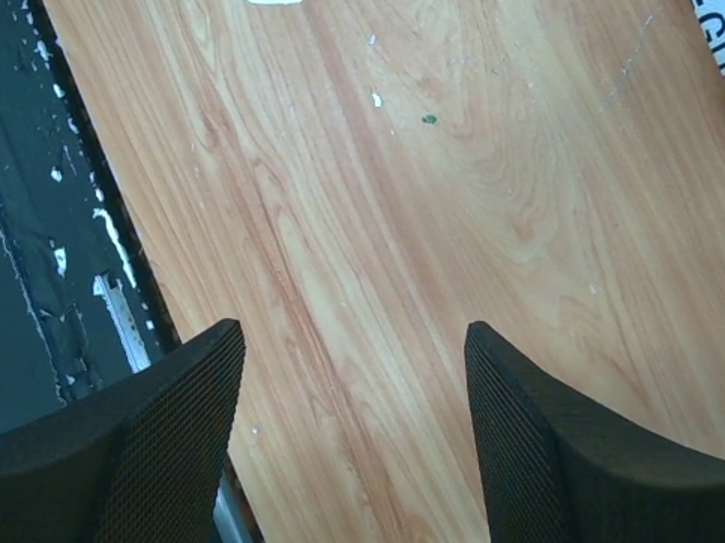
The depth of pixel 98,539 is 0.08 m.
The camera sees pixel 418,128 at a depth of 0.28 m.
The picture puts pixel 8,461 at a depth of 0.07 m.
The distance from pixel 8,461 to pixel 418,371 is 0.22 m.
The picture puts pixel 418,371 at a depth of 0.28 m.
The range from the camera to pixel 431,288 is 0.28 m.
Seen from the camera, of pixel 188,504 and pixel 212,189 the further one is pixel 212,189.
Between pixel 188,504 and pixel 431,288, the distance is 0.18 m.
